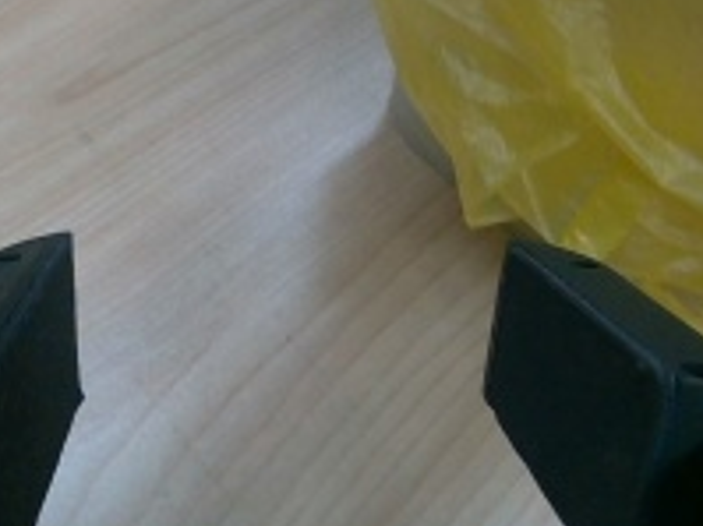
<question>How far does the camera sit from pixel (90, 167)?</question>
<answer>21.3 centimetres.</answer>
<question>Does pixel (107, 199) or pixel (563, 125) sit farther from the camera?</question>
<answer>Pixel (107, 199).</answer>
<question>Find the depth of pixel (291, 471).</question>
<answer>18.0 centimetres.</answer>
